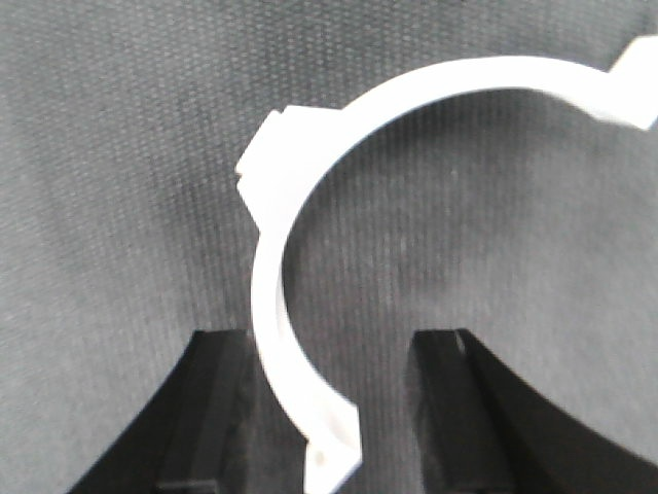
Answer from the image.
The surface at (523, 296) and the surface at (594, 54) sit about 70 mm from each other.
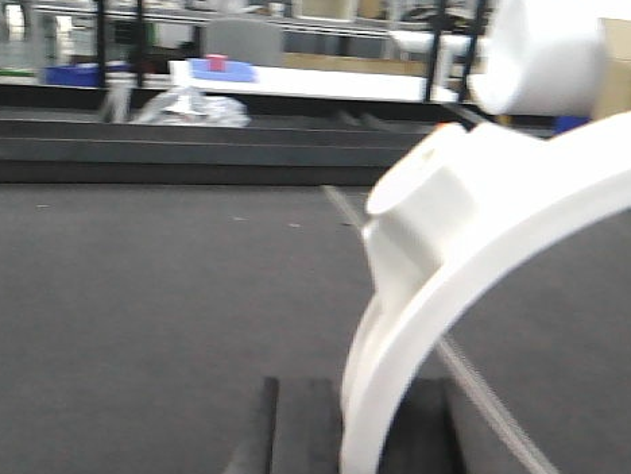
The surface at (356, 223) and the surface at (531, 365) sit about 452 mm from each other.
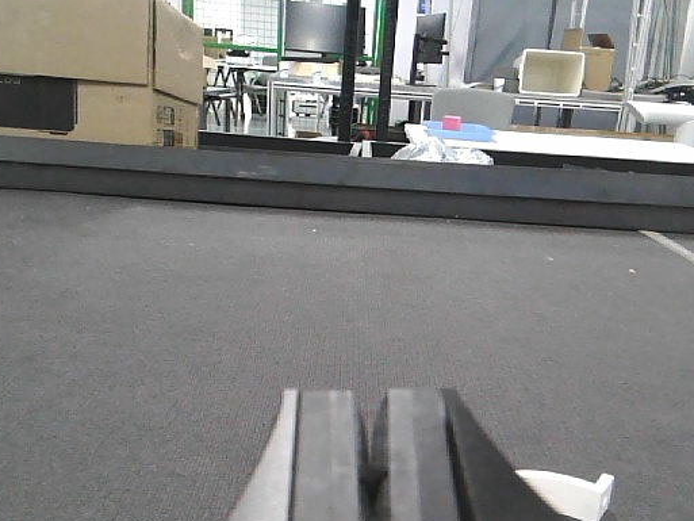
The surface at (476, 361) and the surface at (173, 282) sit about 313 mm from each other.
